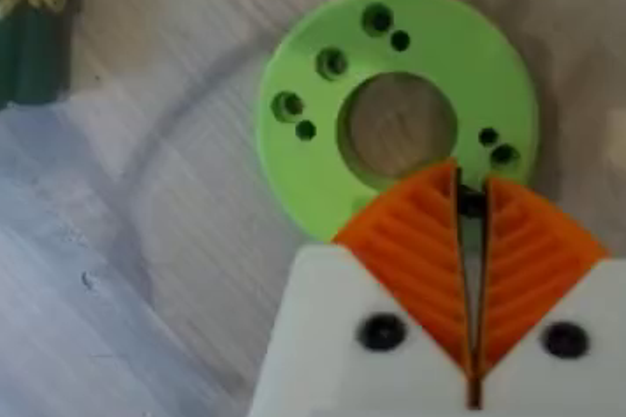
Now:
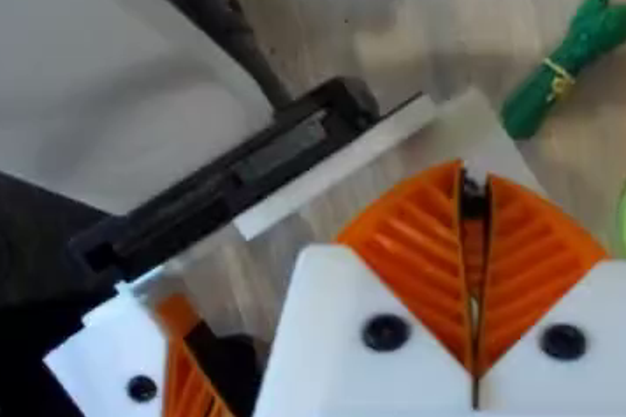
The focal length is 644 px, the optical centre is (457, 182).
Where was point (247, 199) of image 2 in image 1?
moved
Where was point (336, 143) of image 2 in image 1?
moved
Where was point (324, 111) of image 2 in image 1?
moved
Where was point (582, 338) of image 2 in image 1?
on the gripper
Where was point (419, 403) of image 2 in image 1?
moved
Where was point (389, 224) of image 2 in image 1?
on the gripper
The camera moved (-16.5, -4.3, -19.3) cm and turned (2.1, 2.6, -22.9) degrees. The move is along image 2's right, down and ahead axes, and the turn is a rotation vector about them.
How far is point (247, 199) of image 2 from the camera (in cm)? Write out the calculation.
Match in image 1: it moved, so can't triangulate
Estimated depth ~ 19.7 cm
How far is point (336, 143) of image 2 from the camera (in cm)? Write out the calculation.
Match in image 1: it moved, so can't triangulate
Estimated depth ~ 19.6 cm
